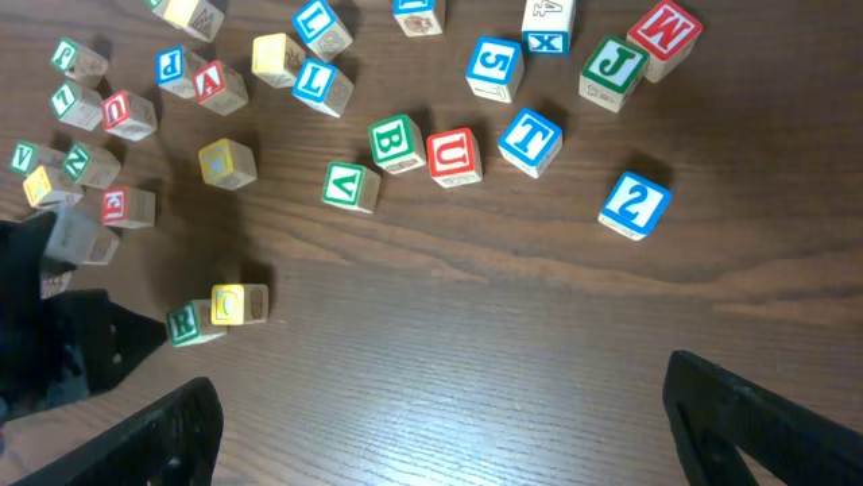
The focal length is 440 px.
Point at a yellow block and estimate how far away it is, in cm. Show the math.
Position in the image: (213, 155)
Edges: (212, 144), (220, 180)
Span in the image = √((220 - 212)² + (180 - 144)²) = 37 px
Actual span ≈ 3.1 cm
Distance = focal length × actual span / span in the image = 440 × 3.1 / 37 = 36.9 cm
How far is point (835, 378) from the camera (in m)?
0.240
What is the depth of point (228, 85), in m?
0.360
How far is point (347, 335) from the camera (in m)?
0.332
